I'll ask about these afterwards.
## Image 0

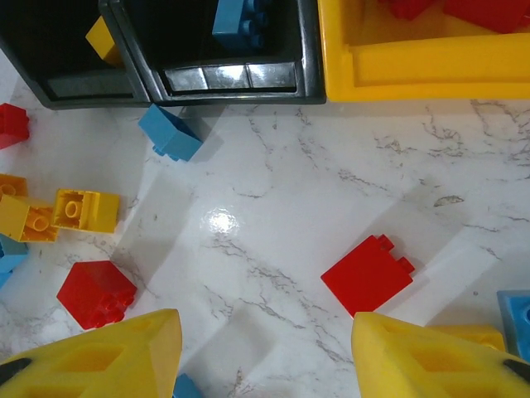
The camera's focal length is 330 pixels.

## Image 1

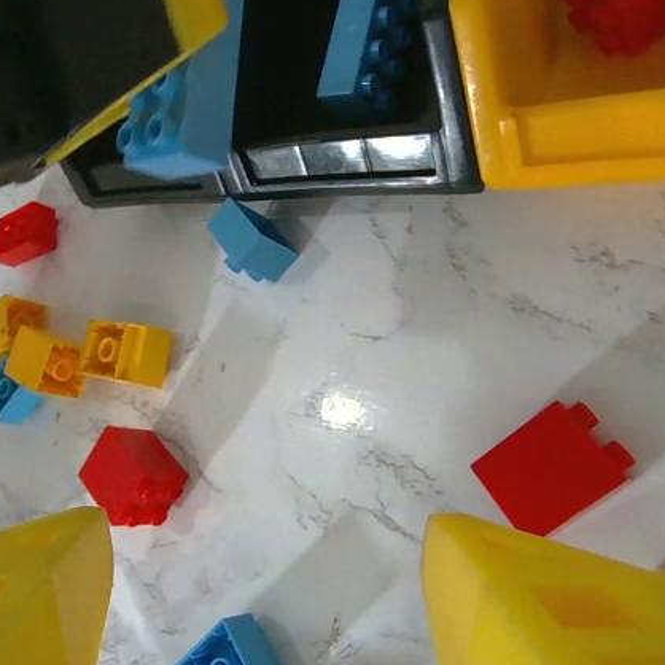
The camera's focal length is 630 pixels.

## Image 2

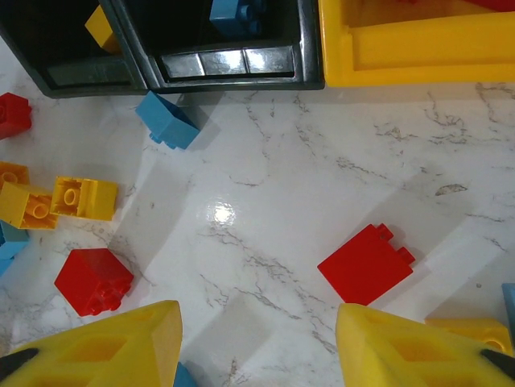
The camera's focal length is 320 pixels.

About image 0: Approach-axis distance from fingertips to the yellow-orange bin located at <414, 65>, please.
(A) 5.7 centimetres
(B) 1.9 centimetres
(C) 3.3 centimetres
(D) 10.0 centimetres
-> D
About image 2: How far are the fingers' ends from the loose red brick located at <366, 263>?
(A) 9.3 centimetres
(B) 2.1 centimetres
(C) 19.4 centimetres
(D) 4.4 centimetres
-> A
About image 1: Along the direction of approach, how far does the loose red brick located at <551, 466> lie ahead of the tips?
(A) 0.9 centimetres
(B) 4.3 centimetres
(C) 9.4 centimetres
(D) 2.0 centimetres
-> C
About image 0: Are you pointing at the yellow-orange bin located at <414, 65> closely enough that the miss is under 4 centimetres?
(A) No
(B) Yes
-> A
